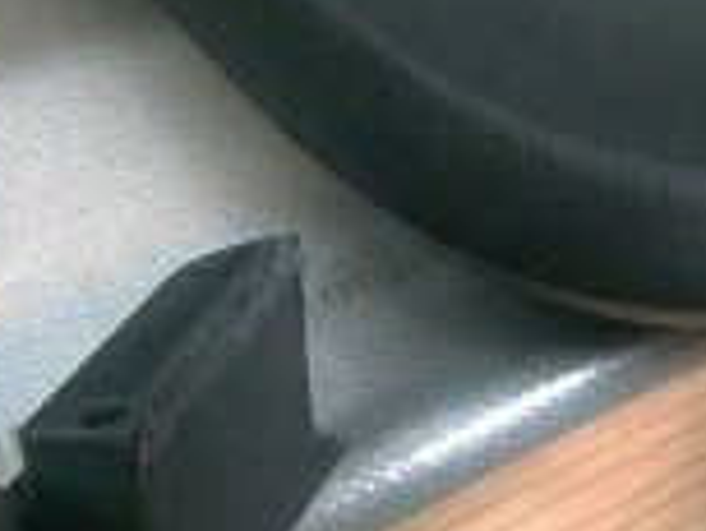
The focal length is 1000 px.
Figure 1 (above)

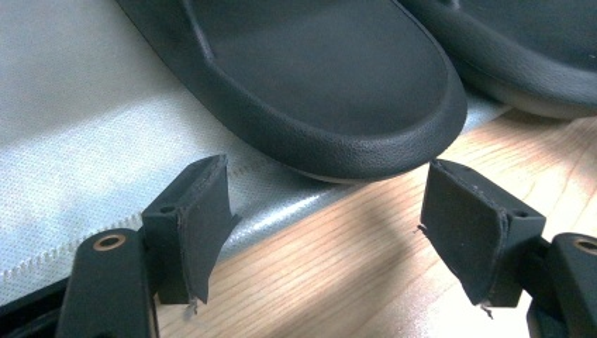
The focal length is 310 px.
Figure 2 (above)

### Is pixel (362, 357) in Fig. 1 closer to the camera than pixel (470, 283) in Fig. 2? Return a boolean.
False

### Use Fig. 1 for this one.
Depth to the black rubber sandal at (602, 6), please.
Roughly 82 millimeters.

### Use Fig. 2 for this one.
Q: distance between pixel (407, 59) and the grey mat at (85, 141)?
Roughly 129 millimeters.

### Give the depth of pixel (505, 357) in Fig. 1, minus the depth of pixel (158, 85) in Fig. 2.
-30 millimeters.

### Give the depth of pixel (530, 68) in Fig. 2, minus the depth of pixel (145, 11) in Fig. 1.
-36 millimeters.

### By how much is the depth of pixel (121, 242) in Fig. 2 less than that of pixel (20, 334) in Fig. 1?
60 millimeters.

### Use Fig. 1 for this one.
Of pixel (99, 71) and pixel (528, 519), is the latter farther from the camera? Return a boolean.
False

